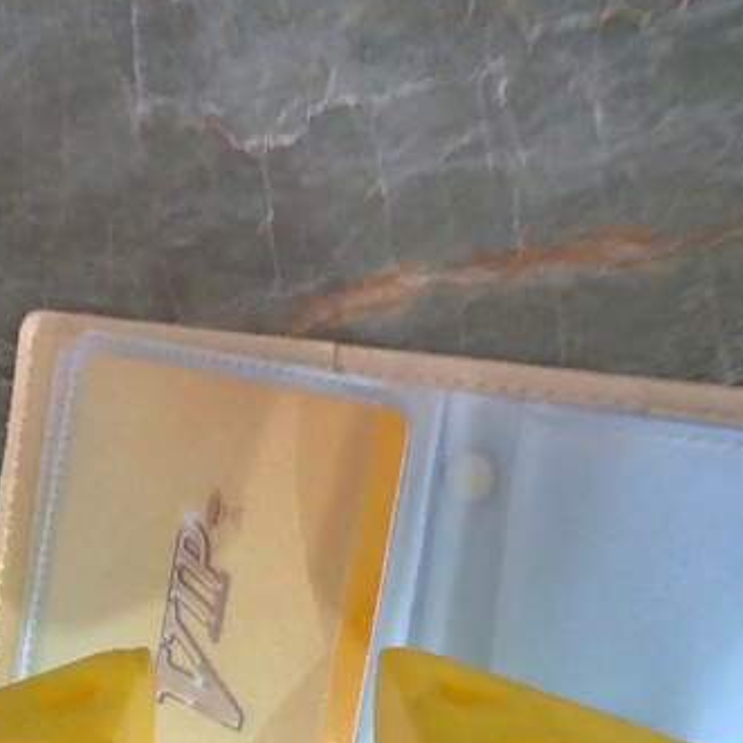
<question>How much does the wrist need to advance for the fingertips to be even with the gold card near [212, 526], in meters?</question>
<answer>0.043 m.</answer>
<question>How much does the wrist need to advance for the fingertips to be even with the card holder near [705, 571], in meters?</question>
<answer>0.013 m.</answer>
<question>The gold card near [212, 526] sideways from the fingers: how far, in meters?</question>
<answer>Left: 0.009 m.</answer>
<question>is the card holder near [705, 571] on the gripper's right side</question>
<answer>Yep.</answer>
